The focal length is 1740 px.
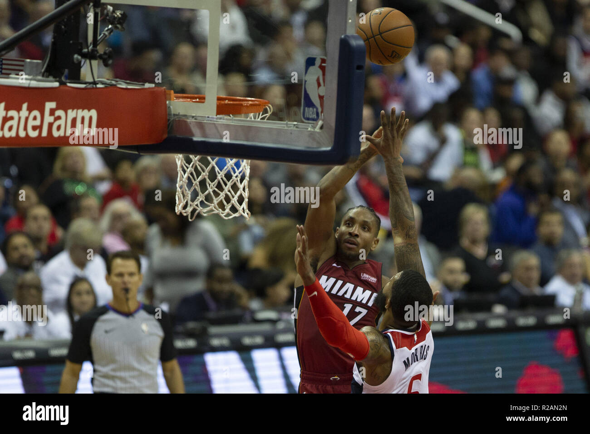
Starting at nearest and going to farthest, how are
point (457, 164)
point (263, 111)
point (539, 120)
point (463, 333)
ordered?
point (263, 111)
point (463, 333)
point (457, 164)
point (539, 120)

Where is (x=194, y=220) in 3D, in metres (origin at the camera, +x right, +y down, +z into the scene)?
(-0.88, 0.03, 15.31)

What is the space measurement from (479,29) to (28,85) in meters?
18.2

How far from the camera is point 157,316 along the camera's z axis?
491 inches

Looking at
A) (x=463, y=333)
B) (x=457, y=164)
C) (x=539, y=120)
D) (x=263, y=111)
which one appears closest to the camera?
(x=263, y=111)

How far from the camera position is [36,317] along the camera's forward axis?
517 inches

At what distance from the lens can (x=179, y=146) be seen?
8664 millimetres

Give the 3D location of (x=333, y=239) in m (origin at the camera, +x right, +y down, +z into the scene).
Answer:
(0.23, 0.13, 10.28)

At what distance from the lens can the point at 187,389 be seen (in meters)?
12.8

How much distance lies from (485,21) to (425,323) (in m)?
17.6

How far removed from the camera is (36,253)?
47.3ft

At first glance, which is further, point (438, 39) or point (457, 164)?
point (438, 39)

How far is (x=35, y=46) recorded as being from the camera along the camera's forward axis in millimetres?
11062

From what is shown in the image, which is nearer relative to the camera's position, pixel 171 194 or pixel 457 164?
pixel 171 194

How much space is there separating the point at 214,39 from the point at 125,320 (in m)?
3.70

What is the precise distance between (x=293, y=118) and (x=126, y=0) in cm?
111

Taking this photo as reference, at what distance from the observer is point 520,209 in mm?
19422

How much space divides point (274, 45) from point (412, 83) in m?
13.4

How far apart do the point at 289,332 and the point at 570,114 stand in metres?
11.4

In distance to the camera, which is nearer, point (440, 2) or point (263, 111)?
point (263, 111)

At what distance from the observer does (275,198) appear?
683 inches

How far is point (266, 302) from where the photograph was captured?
15.3m

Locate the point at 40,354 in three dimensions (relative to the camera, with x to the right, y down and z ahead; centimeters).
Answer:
(-179, 97, 1226)
